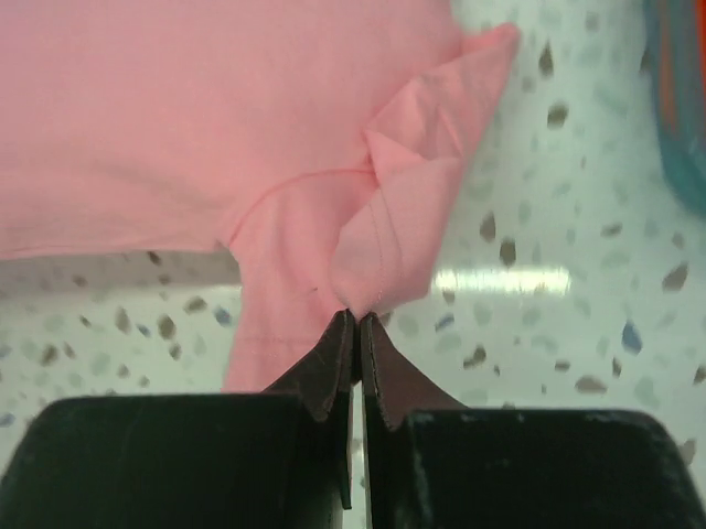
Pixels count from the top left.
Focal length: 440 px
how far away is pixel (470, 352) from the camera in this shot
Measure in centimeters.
31.8 centimeters
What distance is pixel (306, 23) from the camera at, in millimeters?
290 millimeters
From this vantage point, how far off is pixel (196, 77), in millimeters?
277 millimeters
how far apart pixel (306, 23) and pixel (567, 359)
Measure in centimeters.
29.6 centimeters
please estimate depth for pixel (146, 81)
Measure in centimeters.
27.3 centimeters
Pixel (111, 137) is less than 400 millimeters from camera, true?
yes
